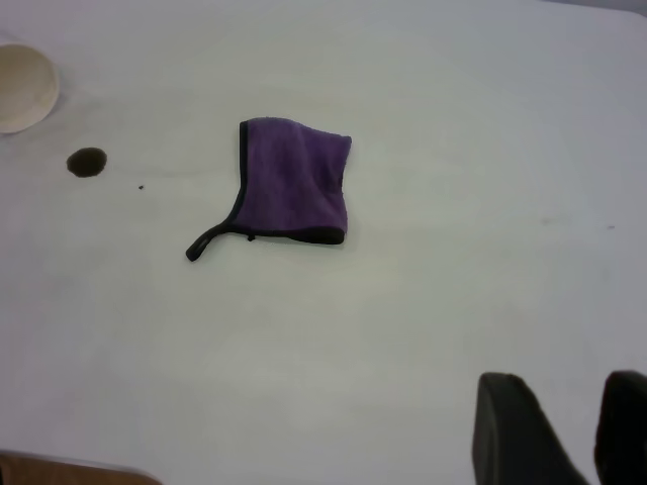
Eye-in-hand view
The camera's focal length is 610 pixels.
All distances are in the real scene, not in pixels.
Between the spot at pixel (325,366) and the spot at pixel (121,286), the distance is 18.4 cm.
The camera depth at the spot at pixel (121,286) is 51.8 cm.
Depth-wise, of the spot at pixel (325,366) and the spot at pixel (208,156), the nearer is the spot at pixel (325,366).
